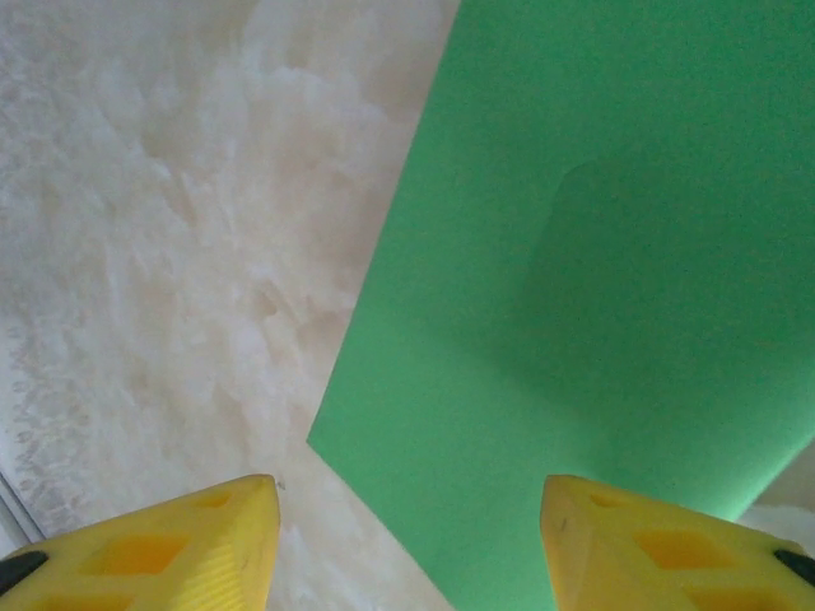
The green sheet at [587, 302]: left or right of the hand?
Right
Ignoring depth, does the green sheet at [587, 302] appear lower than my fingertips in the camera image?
No
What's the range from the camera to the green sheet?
10.1 cm
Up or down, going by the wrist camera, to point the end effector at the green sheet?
Up
